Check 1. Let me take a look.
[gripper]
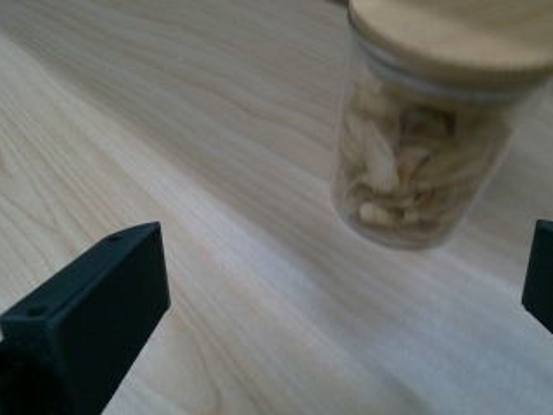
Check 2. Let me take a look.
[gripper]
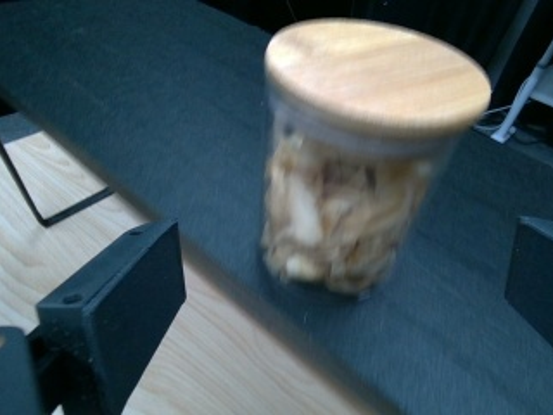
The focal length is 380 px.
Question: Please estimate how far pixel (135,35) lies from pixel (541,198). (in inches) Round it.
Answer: about 15 inches

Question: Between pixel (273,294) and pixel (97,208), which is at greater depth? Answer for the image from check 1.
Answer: pixel (97,208)

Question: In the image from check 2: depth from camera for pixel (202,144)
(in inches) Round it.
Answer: about 10 inches

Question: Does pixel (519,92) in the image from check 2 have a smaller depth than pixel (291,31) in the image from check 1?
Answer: no

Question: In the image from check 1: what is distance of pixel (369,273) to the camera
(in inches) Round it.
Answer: about 6 inches

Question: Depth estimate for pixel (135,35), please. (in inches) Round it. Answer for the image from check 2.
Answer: about 15 inches

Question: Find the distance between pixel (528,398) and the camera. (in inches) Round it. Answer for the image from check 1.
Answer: about 5 inches

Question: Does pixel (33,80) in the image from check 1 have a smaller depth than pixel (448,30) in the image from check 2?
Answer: yes

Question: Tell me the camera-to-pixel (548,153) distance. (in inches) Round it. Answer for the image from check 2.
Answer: about 75 inches

